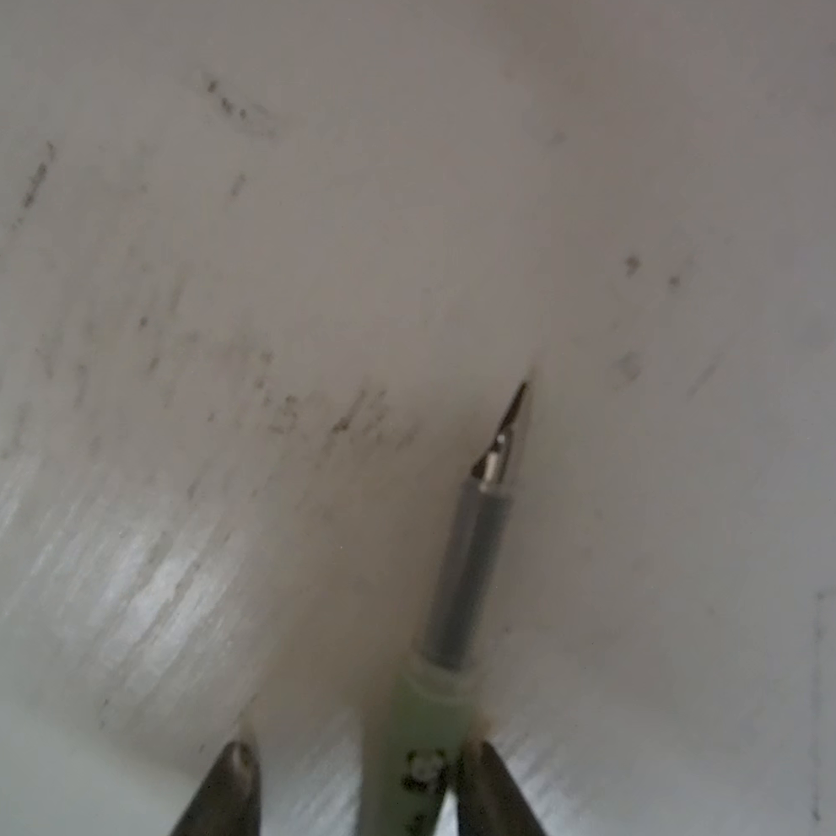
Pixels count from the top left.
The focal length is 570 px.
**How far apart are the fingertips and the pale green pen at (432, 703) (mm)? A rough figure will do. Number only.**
18

